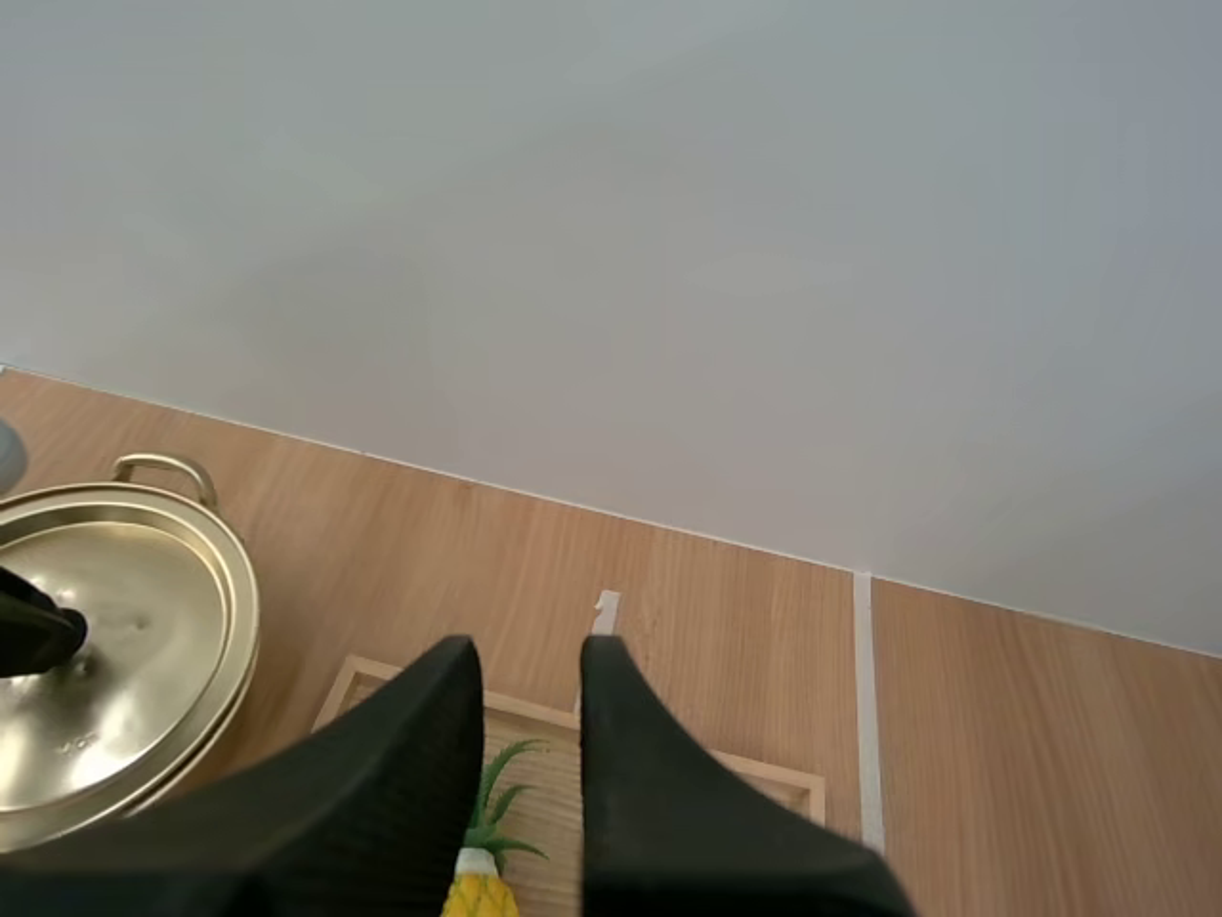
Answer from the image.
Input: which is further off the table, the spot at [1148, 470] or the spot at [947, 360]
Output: the spot at [947, 360]
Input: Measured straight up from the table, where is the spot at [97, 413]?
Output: 0.0 cm
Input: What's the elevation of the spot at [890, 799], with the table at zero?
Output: 0.0 cm
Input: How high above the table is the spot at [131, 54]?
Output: 25.3 cm
